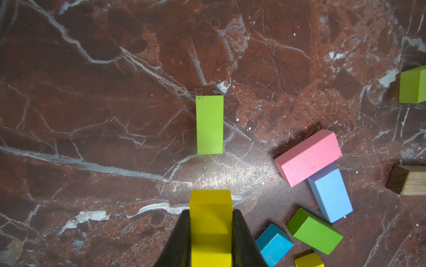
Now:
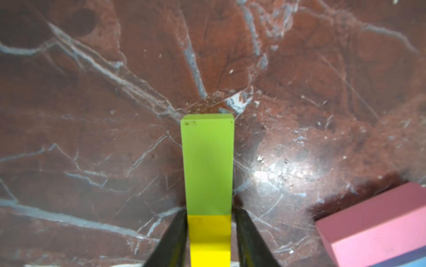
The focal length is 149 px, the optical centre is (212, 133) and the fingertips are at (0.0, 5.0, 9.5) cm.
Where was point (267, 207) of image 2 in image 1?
[244, 151]
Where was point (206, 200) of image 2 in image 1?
[209, 145]
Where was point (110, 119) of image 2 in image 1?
[150, 99]
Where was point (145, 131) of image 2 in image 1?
[171, 106]
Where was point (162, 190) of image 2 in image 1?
[180, 144]
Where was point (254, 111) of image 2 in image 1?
[232, 91]
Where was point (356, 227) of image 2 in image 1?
[293, 155]
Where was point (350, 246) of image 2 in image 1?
[291, 166]
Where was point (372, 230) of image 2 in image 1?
[301, 154]
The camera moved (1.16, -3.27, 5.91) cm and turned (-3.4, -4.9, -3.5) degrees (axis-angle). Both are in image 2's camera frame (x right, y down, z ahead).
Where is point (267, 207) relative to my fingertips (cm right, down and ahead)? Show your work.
Same point in image 1: (244, 151)
Lens distortion: small
With the camera's turn undone = (244, 151) rotated by (3.4, 4.9, 3.5) degrees = (256, 145)
Disparity in y = 145 - 207 = -62 px
Pixels from centre = 145 - 133 = 12 px
Depth = (focal length * move down - pixels from centre * move ahead) / disparity = (149 * (-3.27) - 12 * 5.91) / (-62) = (-487.23 - 70.92) / (-62) = -558.15 / (-62) = 9.0 cm
Right of the camera ~ 3.3 cm
Down from the camera ~ 4.2 cm
From the fingertips = (right, down, depth) - fingertips = (3.3, 4.2, 9.0) - (0.0, 5.0, 9.5) = (3.3, -0.8, -0.5) cm
Would the fingertips close on that exact spot? maybe
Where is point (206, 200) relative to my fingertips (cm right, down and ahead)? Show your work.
Same point in image 1: (209, 145)
Lens distortion: small
With the camera's turn undone = (209, 145) rotated by (3.4, 4.9, 3.5) degrees = (221, 136)
Disparity in y = 136 - 200 = -64 px
Pixels from centre = 136 - 133 = 3 px
Depth = (focal length * move down - pixels from centre * move ahead) / disparity = (149 * (-3.27) - 3 * 5.91) / (-64) = (-487.23 - 17.73) / (-64) = -504.96 / (-64) = 7.9 cm
Right of the camera ~ -0.3 cm
Down from the camera ~ 3.3 cm
From the fingertips = (right, down, depth) - fingertips = (-0.3, 3.3, 7.9) - (0.0, 5.0, 9.5) = (-0.3, -1.7, -1.6) cm
Would the fingertips close on that exact spot? no
